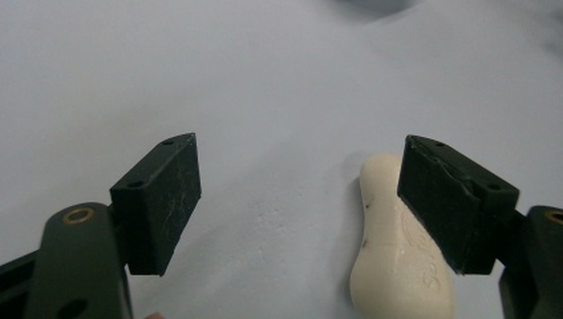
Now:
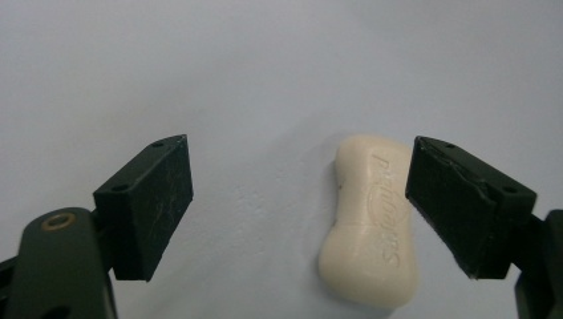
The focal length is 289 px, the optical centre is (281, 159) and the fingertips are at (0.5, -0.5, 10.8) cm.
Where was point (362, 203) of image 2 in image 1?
[396, 223]
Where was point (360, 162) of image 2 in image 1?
[390, 181]
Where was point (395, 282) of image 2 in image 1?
[437, 309]
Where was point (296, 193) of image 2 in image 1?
[319, 212]
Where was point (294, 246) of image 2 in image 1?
[319, 269]
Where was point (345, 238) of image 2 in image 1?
[381, 260]
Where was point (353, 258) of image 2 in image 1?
[393, 282]
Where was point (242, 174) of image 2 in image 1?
[260, 190]
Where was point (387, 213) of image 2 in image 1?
[422, 234]
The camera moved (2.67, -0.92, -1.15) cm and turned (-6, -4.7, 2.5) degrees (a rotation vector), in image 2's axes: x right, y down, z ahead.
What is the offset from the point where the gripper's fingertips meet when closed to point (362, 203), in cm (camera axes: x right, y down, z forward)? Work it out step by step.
In image 1: (396, 223)
Lens distortion: small
Without the rotation = (396, 223) rotated by (6, 4.7, -2.5) degrees = (424, 188)
Disparity in x = 424 - 362 = 62 px
Pixels from centre = 424 - 281 = 143 px
Depth = (focal length × move right - pixels from centre × move ahead) / disparity = (289 × 2.67 - 143 × (-1.15)) / 62 = (771.63 - (-164.45)) / 62 = 936.08 / 62 = 15.1 cm
Right of the camera = (x - centre x) × depth / focal length = (362 - 281) × 15.1 / 289 = 4.2 cm
Down from the camera = (y - centre y) × depth / focal length = (203 - 159) × 15.1 / 289 = 2.3 cm
From the fingertips = (right, down, depth) - fingertips = (4.2, 2.3, 15.1) - (0.5, -0.5, 10.8) = (3.7, 2.8, 4.3) cm
Between the fingers? no
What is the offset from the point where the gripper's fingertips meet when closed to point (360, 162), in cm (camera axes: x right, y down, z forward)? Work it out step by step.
In image 1: (390, 181)
Lens distortion: small
Without the rotation = (390, 181) rotated by (6, 4.7, -2.5) degrees = (418, 145)
Disparity in x = 418 - 360 = 58 px
Pixels from centre = 418 - 281 = 137 px
Depth = (focal length × move right - pixels from centre × move ahead) / disparity = (289 × 2.67 - 137 × (-1.15)) / 58 = (771.63 - (-157.55)) / 58 = 929.18 / 58 = 16.0 cm
Right of the camera = (x - centre x) × depth / focal length = (360 - 281) × 16.0 / 289 = 4.4 cm
Down from the camera = (y - centre y) × depth / focal length = (162 - 159) × 16.0 / 289 = 0.2 cm
From the fingertips = (right, down, depth) - fingertips = (4.4, 0.2, 16.0) - (0.5, -0.5, 10.8) = (3.9, 0.7, 5.2) cm
Between the fingers? no
